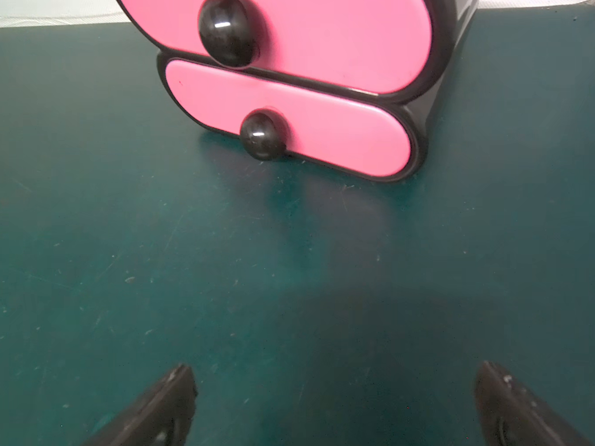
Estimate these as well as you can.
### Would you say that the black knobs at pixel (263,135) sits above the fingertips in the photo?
yes

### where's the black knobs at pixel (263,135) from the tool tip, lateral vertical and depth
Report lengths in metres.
0.041 left / 0.048 up / 0.122 forward

